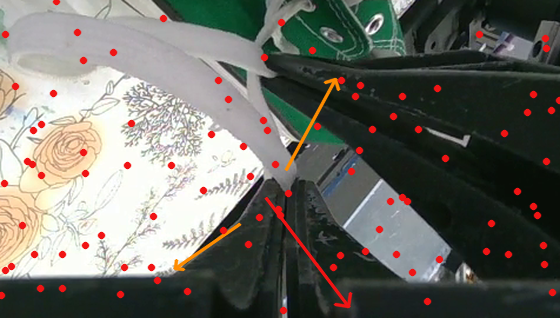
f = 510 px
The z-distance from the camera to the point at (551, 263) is ten centimetres.
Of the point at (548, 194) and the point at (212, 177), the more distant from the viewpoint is the point at (212, 177).
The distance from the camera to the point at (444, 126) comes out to thirteen centimetres.
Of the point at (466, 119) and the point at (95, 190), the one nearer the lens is the point at (466, 119).
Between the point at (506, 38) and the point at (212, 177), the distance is twenty-nine centimetres.
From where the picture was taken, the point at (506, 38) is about forty-one centimetres away.
